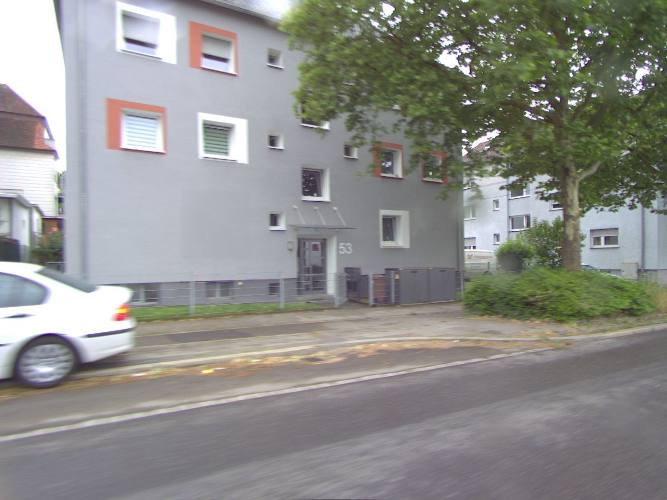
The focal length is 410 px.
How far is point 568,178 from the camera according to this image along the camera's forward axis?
10.6 metres

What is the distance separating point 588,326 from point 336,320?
209 inches

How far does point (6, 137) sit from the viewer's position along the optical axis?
1335 inches

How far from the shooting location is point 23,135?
3461 centimetres

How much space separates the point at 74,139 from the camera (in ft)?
38.9

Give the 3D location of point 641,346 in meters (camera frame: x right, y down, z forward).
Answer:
(5.18, 1.56, 6.78)

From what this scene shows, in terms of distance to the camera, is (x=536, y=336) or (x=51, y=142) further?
(x=51, y=142)

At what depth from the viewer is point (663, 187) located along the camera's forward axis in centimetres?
1304

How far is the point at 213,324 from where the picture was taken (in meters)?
9.59

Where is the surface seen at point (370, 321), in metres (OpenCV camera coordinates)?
(0.85, 1.59, 9.40)

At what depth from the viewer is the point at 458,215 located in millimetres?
19480

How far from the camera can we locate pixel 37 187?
114 ft

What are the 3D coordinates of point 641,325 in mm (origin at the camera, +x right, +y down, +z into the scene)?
(6418, 1507, 8419)

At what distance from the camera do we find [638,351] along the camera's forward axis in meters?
6.43

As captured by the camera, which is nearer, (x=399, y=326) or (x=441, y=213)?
(x=399, y=326)

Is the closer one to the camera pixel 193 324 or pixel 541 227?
pixel 193 324

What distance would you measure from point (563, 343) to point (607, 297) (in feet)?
8.82

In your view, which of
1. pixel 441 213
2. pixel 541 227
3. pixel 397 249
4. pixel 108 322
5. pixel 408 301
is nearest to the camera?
pixel 108 322

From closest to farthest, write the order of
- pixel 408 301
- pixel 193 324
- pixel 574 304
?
pixel 574 304
pixel 193 324
pixel 408 301

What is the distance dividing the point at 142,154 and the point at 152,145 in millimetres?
651

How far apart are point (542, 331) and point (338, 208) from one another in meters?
10.0

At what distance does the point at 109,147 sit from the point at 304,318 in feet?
25.2

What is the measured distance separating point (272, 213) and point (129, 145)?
5.21 meters
